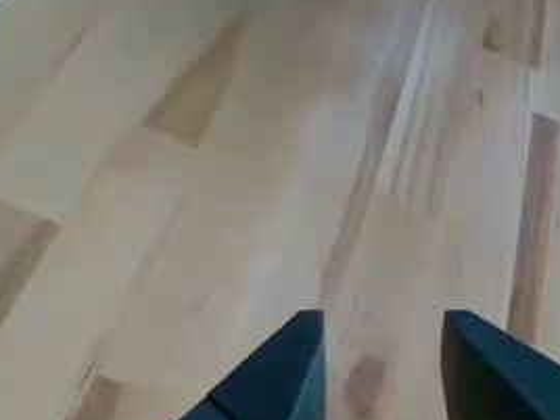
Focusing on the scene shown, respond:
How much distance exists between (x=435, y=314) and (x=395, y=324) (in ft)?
0.08

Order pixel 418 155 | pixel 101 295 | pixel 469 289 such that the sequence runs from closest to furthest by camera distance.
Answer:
pixel 101 295 → pixel 469 289 → pixel 418 155

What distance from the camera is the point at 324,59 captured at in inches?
16.12

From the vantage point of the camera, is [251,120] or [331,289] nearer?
[331,289]

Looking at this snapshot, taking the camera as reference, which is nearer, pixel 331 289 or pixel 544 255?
pixel 331 289

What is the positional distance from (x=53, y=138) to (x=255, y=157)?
10.0 cm

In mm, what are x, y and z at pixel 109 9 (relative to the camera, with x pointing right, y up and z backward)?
(-95, 113, -390)

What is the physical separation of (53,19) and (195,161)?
115 millimetres

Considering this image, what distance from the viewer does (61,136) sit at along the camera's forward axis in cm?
34.0

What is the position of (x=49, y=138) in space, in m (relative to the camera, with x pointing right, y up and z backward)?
(-0.111, 0.034, -0.338)

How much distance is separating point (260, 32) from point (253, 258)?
151 millimetres

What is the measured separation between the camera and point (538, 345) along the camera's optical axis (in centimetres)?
33.8

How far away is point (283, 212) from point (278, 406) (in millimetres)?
275

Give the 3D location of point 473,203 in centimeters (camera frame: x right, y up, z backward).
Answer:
(11.0, 0.3, -37.7)

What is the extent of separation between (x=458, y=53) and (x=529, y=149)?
3.22 inches

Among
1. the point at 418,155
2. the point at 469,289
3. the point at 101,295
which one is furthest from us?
the point at 418,155

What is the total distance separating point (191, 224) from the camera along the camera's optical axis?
33.1cm

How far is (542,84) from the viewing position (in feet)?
1.47

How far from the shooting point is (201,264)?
1.054ft

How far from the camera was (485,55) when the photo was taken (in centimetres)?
44.8

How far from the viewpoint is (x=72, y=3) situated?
0.39 meters

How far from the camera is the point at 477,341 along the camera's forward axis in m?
0.09

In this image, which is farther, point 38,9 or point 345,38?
point 345,38
